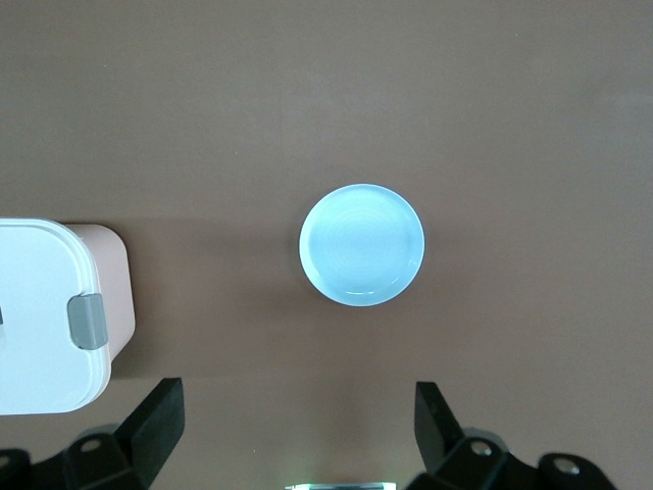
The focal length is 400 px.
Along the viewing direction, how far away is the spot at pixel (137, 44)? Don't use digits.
twenty-one inches
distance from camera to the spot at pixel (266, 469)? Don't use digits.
twenty-seven inches
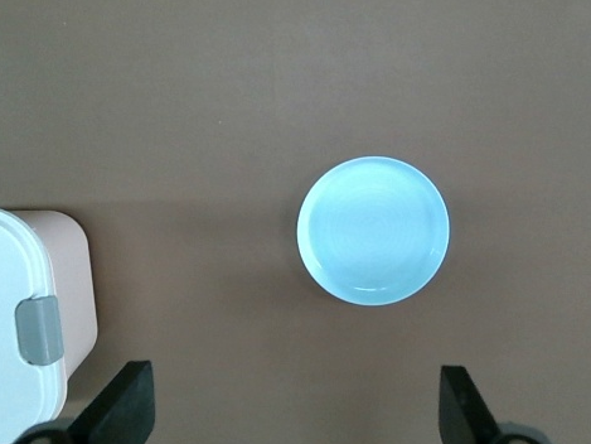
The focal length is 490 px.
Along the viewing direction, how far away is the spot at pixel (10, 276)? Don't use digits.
nineteen inches
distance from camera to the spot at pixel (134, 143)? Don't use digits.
twenty-four inches
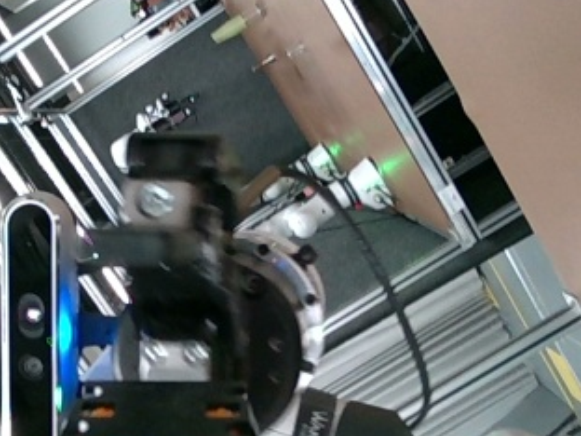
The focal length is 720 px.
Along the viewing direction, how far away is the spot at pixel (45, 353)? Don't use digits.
nine inches
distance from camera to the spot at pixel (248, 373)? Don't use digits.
twelve inches
